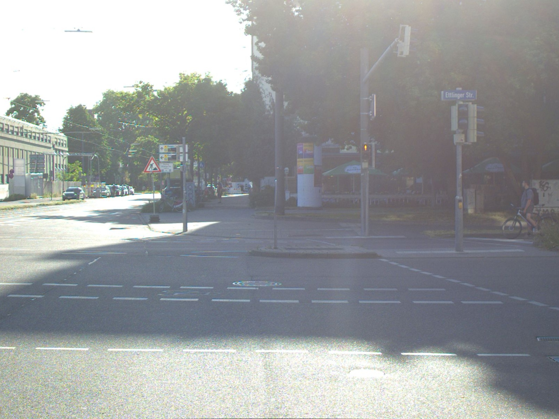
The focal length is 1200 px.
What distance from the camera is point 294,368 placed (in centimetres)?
1040

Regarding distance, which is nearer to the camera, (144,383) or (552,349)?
(144,383)

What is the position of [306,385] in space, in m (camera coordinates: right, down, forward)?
(0.22, 1.41, 9.65)

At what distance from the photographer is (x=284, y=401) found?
8.96 m

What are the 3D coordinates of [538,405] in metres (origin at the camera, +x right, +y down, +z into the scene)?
(1.92, 1.45, 8.94)

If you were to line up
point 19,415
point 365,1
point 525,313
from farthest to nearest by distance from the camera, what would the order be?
point 365,1 → point 525,313 → point 19,415

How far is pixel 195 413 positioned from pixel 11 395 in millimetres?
1499

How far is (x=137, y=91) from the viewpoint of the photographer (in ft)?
261

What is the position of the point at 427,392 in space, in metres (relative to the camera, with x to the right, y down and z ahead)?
(1.17, 1.43, 9.46)

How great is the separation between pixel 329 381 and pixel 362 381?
0.28 meters

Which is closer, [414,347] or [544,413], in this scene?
[544,413]

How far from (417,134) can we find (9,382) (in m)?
40.2

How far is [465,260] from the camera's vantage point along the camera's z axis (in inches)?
932

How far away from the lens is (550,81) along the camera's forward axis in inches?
1699

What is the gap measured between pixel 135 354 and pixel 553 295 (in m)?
8.33

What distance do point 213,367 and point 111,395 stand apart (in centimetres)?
164

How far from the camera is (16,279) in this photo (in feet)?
62.4

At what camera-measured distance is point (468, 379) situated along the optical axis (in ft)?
33.1

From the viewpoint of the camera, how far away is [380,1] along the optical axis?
46.3 m

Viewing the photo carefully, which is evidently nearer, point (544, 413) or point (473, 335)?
point (544, 413)

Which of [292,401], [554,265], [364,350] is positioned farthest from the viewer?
[554,265]

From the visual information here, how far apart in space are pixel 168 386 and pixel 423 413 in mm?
2091

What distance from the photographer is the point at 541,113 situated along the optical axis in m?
47.2
